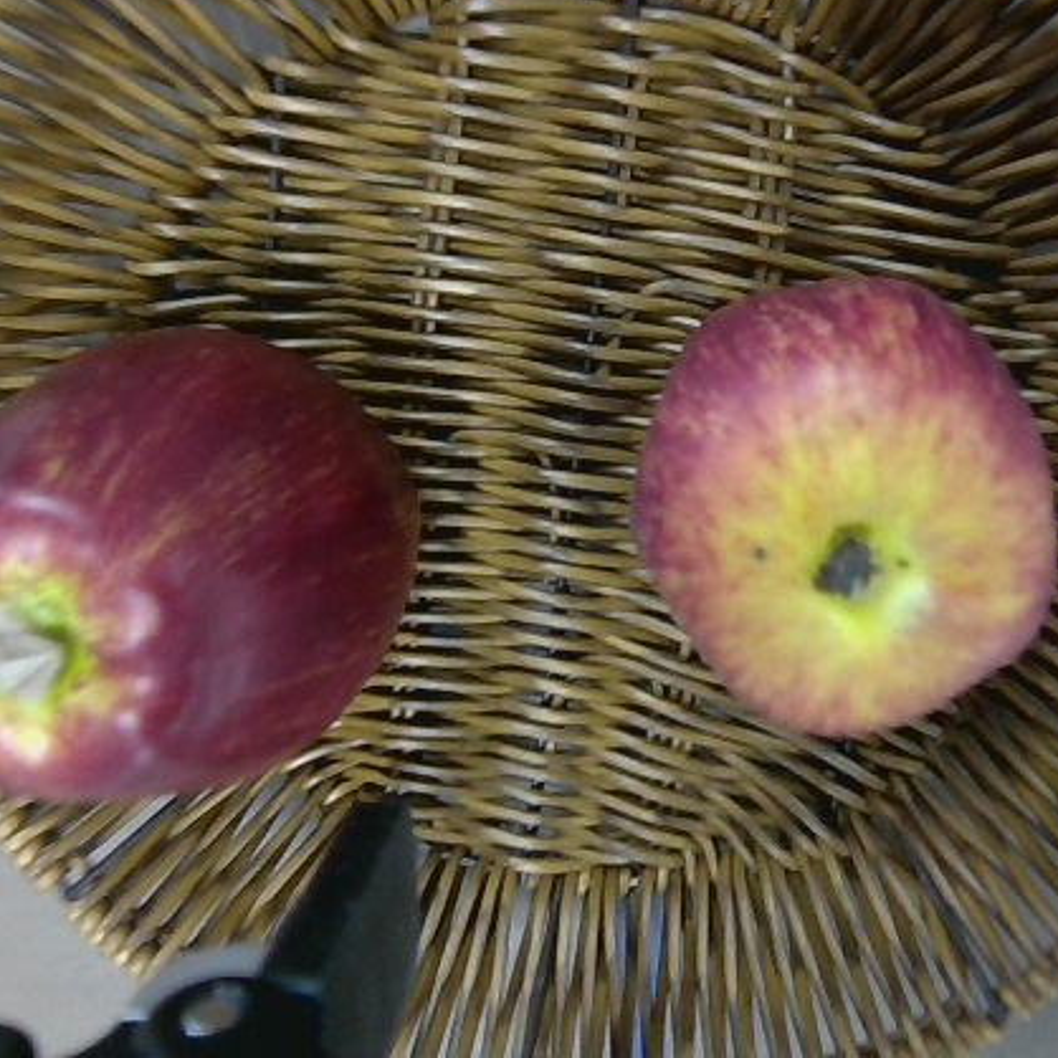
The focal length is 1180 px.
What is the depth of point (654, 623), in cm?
25.6
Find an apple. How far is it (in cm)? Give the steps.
Pixel: (849, 507)
Opposite edges: (722, 310), (965, 689)
Apparent span = √((965 − 722)² + (689 − 310)²) = 450 px
Real span ≈ 7.1 cm
Distance = focal length × real span / apparent span = 1180 × 7.1 / 450 = 18.6 cm
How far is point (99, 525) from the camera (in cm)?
17.6
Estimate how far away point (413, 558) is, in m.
0.223
